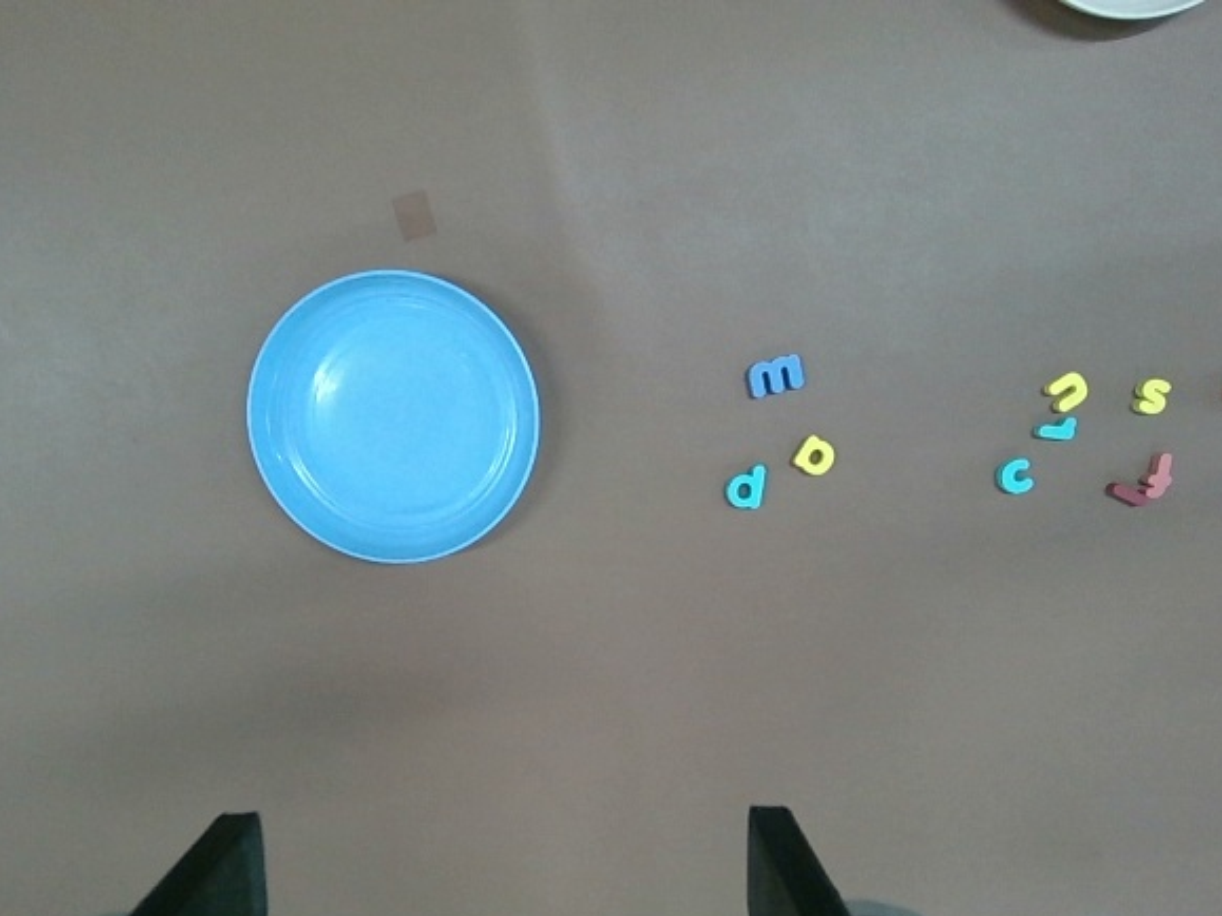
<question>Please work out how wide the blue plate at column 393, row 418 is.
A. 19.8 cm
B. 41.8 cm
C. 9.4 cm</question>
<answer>A</answer>
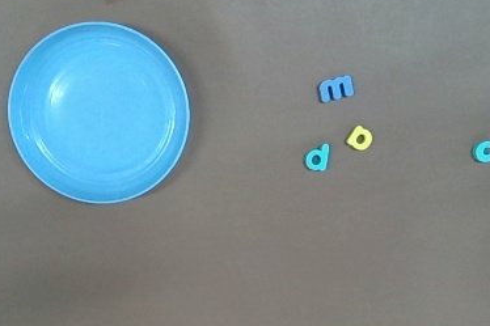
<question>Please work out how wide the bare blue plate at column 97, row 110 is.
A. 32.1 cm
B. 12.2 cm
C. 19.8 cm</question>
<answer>C</answer>
